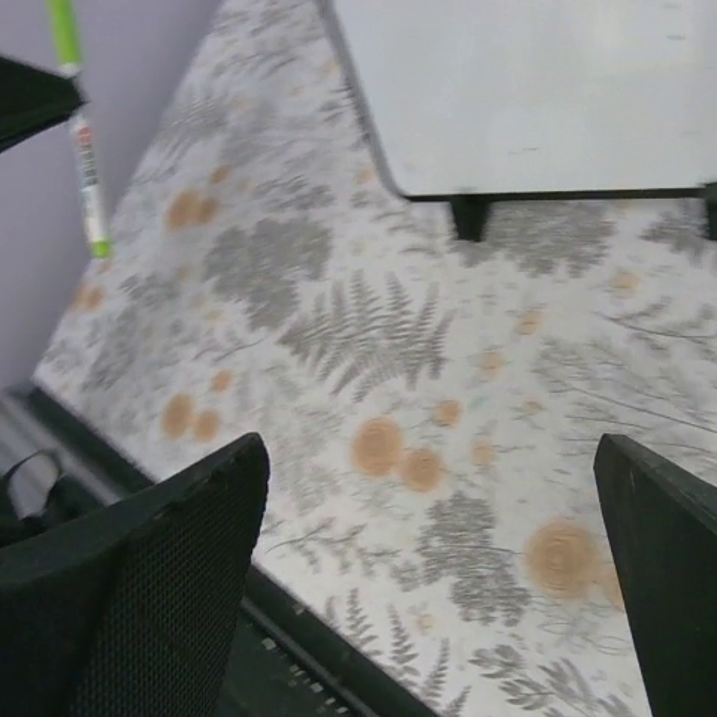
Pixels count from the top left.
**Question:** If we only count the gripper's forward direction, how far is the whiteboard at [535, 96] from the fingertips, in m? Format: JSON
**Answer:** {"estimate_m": 0.260}

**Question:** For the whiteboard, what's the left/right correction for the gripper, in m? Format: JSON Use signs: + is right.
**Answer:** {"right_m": 0.054}

